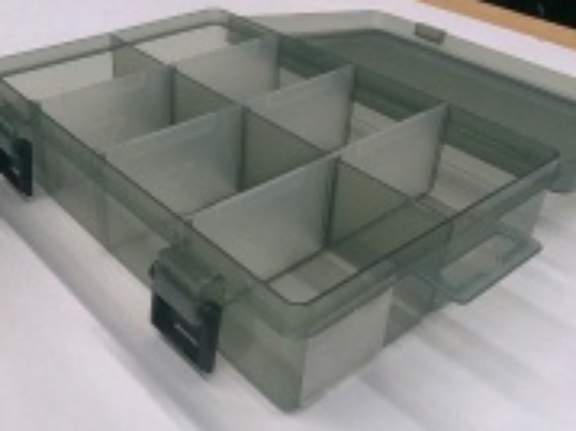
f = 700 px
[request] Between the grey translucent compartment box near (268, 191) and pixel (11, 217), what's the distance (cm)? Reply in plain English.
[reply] The distance from the grey translucent compartment box near (268, 191) to pixel (11, 217) is 11.0 centimetres.
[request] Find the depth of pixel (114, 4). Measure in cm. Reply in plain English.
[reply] Pixel (114, 4) sits 48.3 centimetres from the camera.
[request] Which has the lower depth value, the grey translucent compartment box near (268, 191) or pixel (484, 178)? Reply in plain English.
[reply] Between the grey translucent compartment box near (268, 191) and pixel (484, 178), the one closer to the camera is the grey translucent compartment box near (268, 191).
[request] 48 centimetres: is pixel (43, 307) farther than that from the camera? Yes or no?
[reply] No
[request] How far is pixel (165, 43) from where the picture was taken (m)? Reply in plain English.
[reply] Pixel (165, 43) sits 0.335 metres from the camera.
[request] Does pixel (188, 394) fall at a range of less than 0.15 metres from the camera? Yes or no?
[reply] No
